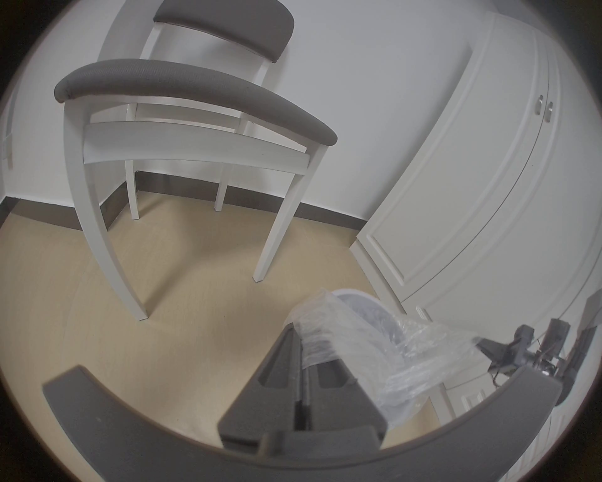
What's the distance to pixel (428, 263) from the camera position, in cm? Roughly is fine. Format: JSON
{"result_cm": 50}
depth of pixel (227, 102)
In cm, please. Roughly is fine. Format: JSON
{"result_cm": 11}
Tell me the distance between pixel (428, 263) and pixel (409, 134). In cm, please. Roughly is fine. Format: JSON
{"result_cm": 71}
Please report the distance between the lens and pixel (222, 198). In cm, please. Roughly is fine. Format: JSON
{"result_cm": 61}
